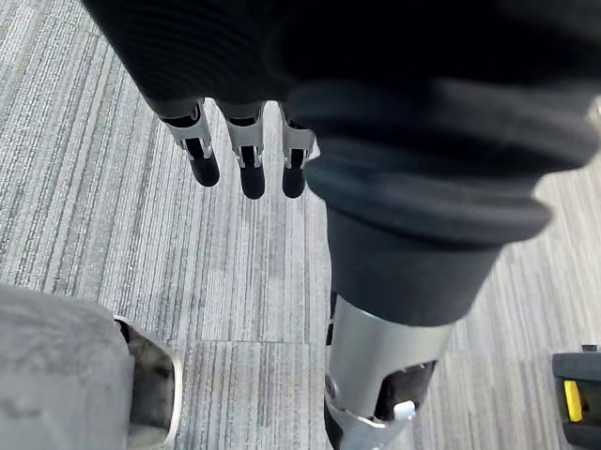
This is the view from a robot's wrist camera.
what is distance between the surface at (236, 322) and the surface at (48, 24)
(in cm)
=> 47.7 cm.
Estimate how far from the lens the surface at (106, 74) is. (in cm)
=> 39.8 cm.
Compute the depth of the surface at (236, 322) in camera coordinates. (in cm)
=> 39.7 cm.
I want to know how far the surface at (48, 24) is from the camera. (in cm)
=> 37.6 cm.
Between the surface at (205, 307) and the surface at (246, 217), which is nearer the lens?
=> The surface at (205, 307).
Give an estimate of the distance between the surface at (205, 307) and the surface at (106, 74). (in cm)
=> 35.3 cm.
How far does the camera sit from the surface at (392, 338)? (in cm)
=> 5.7 cm.
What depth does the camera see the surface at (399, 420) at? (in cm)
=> 7.3 cm.
